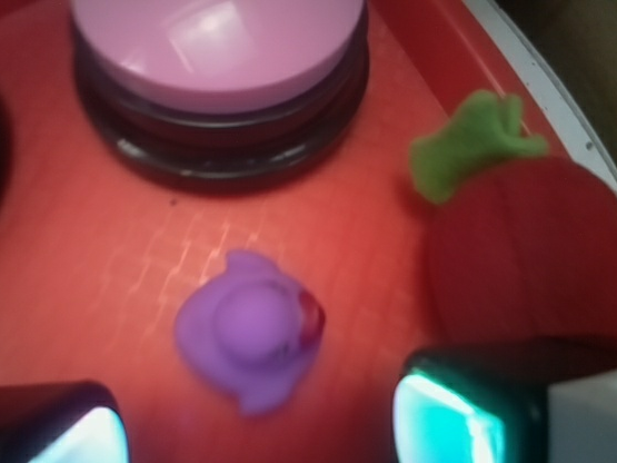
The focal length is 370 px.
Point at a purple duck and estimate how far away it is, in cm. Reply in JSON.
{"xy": [250, 327], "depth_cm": 7.4}
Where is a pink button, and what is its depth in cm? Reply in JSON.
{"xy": [200, 56], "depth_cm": 8.1}
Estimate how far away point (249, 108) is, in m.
0.086
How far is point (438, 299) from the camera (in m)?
0.085
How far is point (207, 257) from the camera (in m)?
0.100
